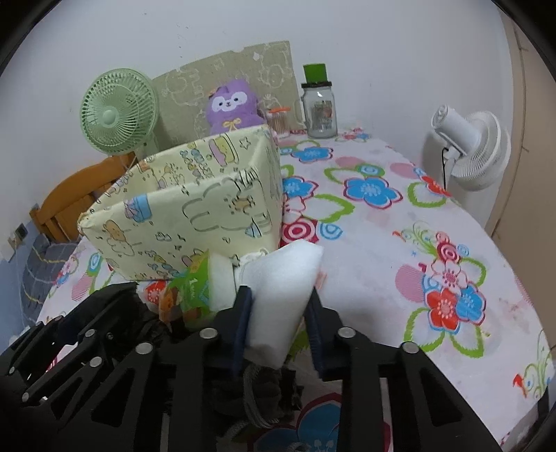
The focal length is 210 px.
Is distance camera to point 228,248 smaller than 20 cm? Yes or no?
Yes.
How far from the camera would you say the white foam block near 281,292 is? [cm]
10.0 cm.
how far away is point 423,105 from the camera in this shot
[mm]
489 mm.
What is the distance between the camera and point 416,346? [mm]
62 mm.
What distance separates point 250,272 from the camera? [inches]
5.2 in.
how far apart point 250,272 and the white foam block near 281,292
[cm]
3.8 cm.
